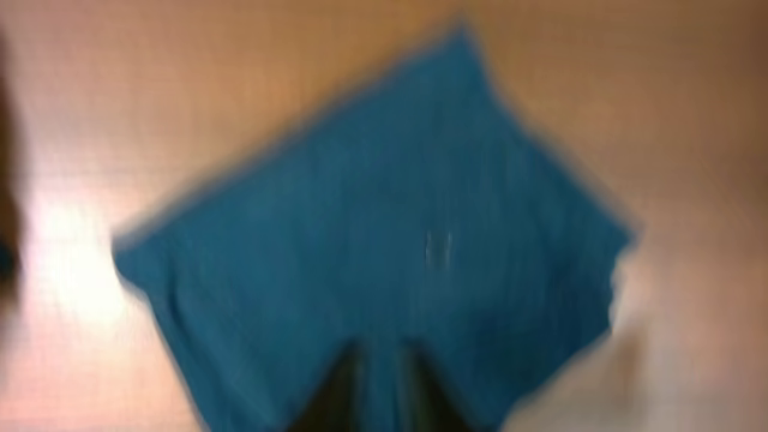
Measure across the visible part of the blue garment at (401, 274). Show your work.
Physical size ≈ 32.1 cm
Edges: (197, 404), (565, 171)
Size in pixels = √((565 − 197)² + (404 − 171)²) = 436 px
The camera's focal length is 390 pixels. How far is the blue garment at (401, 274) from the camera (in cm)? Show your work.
Distance from the camera = focal length × physical size / size in pixels = 390 × 32.1 / 436 = 28.7 cm
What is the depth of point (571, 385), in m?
0.28
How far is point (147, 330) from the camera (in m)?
0.25
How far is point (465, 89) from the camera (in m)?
0.33
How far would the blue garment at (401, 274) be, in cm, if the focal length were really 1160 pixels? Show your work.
Distance from the camera = focal length × physical size / size in pixels = 1160 × 32.1 / 436 = 85.4 cm
